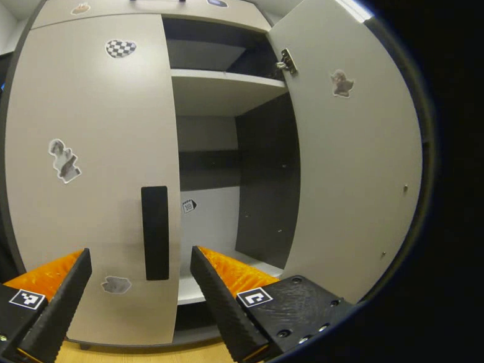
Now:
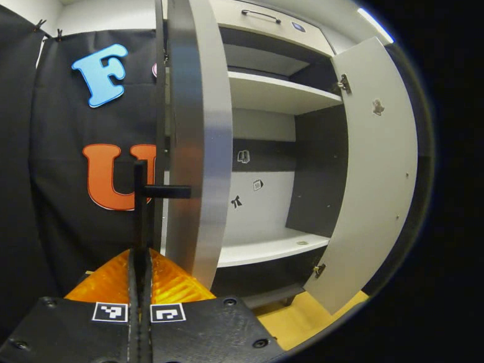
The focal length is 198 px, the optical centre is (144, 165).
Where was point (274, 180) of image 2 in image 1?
[213, 199]
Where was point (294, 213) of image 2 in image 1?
[242, 236]
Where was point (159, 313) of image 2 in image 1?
on the gripper
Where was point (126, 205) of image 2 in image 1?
hidden
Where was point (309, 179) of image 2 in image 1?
[257, 193]
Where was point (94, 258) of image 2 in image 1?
hidden
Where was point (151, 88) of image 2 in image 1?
hidden
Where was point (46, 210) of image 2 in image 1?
out of view
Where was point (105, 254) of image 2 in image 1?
hidden
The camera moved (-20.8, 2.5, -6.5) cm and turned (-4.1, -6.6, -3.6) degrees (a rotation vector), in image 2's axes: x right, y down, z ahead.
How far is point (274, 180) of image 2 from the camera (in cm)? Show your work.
Match in image 1: (213, 199)
Lens distortion: too large to triangulate
Depth by eye ≈ 59.4 cm
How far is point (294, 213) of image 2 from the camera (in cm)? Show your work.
Match in image 1: (242, 236)
Lens distortion: too large to triangulate
Depth by eye ≈ 55.9 cm
